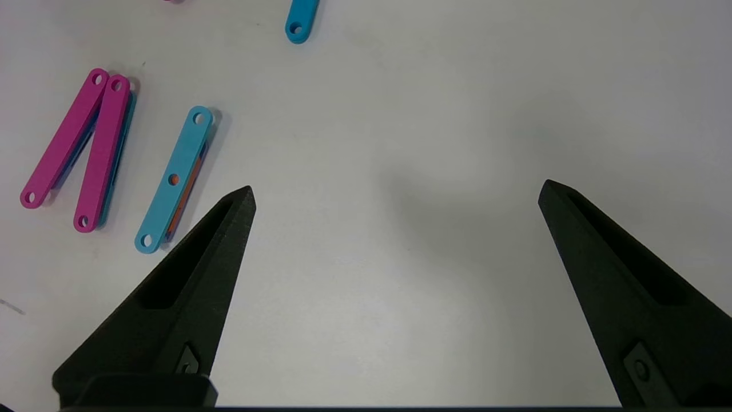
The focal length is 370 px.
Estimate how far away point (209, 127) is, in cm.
28.0
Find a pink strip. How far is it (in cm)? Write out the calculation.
Pixel: (70, 133)
Edge pixels: (27, 207), (105, 71)
Size in the image = sqrt((105 - 27)^2 + (207 - 71)^2) = 157 px
True size ≈ 12.9 cm
Distance = focal length * true size / size in the image = 370 * 12.9 / 157 = 30.4 cm
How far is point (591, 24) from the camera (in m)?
0.25
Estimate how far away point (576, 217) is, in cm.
9.9
